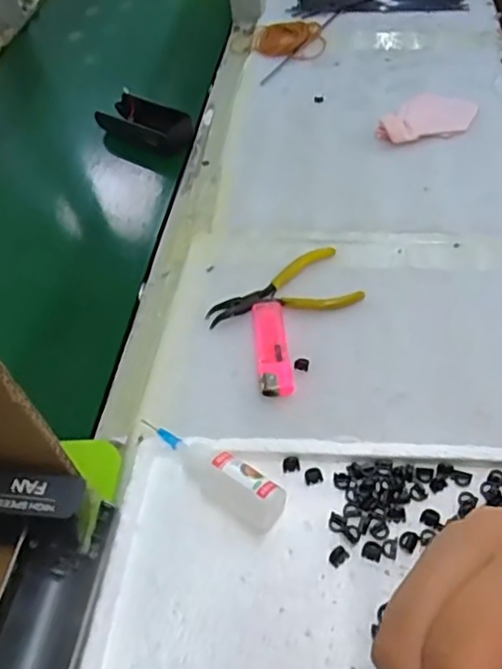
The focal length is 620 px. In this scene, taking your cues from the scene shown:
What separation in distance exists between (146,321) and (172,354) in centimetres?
4.3

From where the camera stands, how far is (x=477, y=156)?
22.01 inches

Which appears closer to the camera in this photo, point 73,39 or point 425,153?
point 425,153

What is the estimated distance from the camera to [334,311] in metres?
0.462

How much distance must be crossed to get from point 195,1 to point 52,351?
824 millimetres

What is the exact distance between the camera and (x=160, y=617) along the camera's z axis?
32.6 centimetres

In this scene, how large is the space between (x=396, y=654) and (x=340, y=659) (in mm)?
141

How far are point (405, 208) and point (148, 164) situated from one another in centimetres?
28.5

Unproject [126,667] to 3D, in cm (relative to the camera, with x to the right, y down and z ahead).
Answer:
(-6.0, 16.2, 31.3)

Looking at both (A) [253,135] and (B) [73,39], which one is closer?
(A) [253,135]

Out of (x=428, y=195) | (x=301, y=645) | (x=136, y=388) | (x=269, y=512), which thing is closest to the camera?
(x=301, y=645)

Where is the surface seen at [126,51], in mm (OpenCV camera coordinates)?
(-174, -398, 867)

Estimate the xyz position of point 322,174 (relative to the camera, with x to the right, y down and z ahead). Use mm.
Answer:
(67, -149, 565)

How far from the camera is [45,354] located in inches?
57.71

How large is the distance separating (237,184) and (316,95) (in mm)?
167

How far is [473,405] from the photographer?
401mm

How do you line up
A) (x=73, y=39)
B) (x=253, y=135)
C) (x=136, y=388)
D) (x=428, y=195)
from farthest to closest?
(x=73, y=39)
(x=253, y=135)
(x=428, y=195)
(x=136, y=388)

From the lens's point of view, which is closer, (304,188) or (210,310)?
(210,310)

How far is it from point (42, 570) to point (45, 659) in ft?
0.142

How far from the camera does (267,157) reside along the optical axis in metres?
0.589

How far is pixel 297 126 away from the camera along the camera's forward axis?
2.029 ft

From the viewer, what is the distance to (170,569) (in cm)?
34.1

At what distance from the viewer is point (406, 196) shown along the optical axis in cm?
53.6
